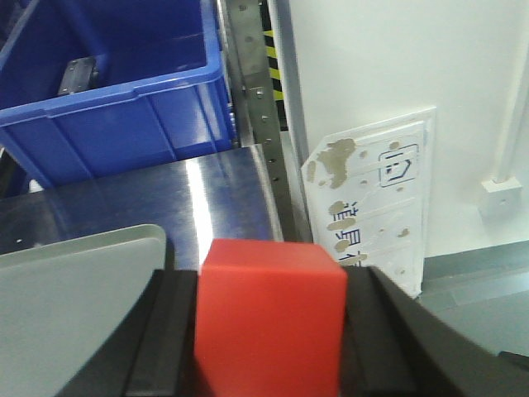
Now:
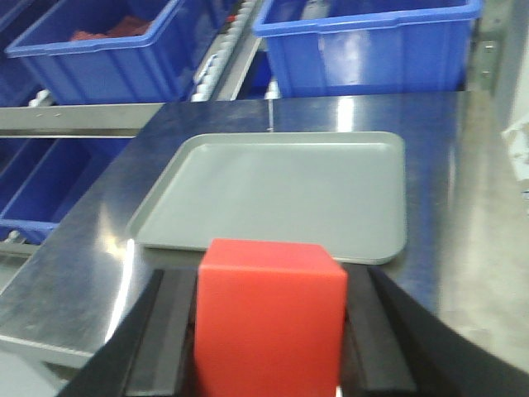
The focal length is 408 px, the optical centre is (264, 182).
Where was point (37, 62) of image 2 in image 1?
out of view
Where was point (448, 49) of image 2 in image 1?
[205, 110]
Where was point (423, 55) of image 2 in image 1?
[182, 120]
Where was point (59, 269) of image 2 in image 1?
out of view
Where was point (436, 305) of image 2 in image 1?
out of view
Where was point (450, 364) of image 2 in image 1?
on the gripper
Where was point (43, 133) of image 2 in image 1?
out of view
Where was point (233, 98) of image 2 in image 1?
out of view
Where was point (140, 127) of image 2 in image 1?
out of view
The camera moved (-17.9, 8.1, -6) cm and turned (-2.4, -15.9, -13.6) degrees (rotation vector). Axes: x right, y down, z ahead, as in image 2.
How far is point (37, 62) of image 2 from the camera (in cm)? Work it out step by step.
In image 1: out of view, so can't triangulate
Depth by eye ≈ 86.7 cm
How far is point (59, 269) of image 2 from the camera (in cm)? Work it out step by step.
In image 1: out of view, so can't triangulate
Depth by eye ≈ 53.4 cm
